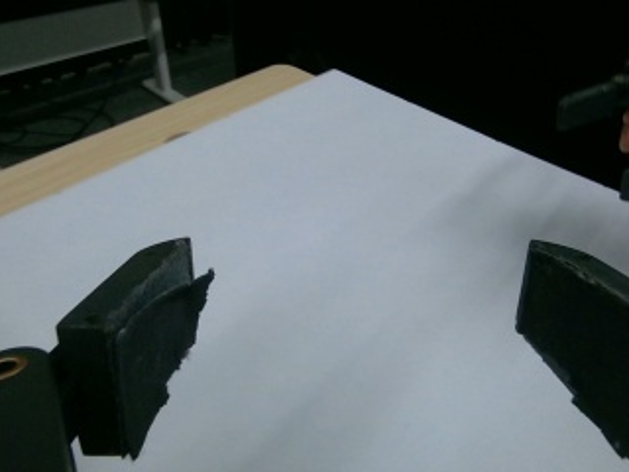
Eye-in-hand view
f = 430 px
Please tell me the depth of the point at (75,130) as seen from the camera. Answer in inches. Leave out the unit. 64.4
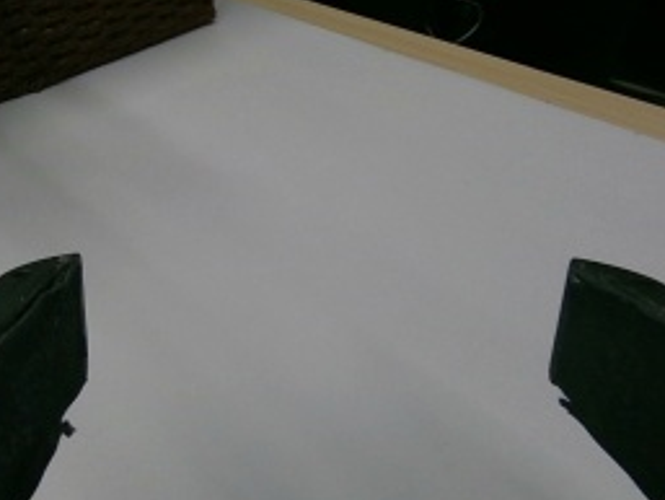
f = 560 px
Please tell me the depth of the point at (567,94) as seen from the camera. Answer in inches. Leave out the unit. 18.6
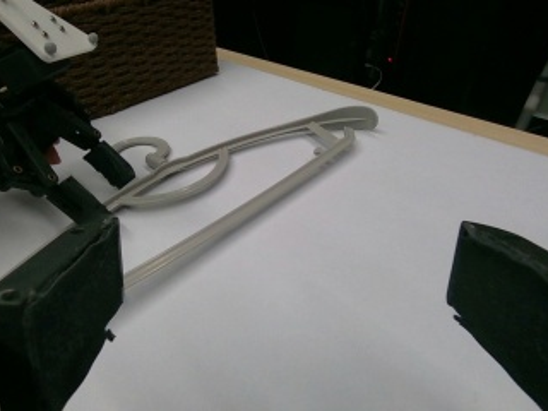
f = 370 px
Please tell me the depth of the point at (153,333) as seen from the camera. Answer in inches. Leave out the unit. 8.6
